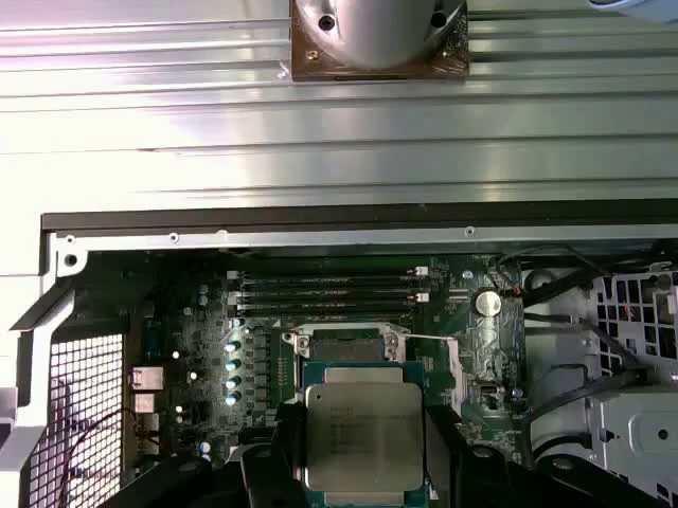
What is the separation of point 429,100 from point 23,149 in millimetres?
369

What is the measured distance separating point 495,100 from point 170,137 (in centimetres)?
29.3

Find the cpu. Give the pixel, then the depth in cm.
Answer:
(366, 424), 15.3 cm

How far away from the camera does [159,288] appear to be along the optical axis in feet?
1.126

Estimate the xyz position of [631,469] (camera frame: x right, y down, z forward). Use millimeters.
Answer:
(174, 125, 246)

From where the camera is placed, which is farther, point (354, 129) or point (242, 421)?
point (354, 129)

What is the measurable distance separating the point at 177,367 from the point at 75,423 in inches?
3.63

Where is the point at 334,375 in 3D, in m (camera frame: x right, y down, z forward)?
(-0.002, 0.043, 0.157)

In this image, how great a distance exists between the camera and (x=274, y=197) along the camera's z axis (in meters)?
0.366

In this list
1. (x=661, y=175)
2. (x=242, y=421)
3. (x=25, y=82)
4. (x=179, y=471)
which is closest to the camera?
(x=179, y=471)

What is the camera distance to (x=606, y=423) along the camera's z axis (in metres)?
0.249

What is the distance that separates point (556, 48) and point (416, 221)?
0.965 ft

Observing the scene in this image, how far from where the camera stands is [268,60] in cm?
38.2

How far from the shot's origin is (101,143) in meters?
0.375

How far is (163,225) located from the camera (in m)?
0.196

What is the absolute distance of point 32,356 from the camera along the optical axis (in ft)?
0.678

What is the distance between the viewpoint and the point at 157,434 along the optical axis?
32.0 centimetres

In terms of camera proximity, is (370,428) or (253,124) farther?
(253,124)
